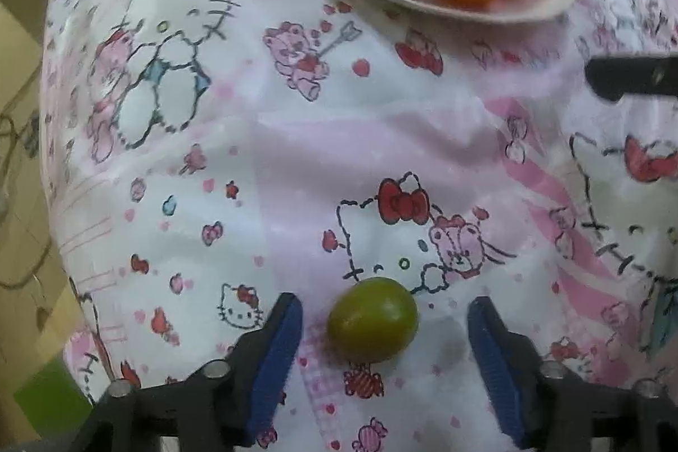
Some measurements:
If the green fruit at (373, 321) were picked up and set down at the pink cartoon-cat cloth at (255, 130), which way would it have moved across the image: left or right?
Answer:
left
Regarding the picture, is the pink cartoon-cat cloth at (255, 130) down or up from the green fruit at (373, 321)?
Answer:
up
Does the green fruit at (373, 321) stay within the width that fits between gripper fingers opened to 0.05 metres? True or false?
Answer:
true
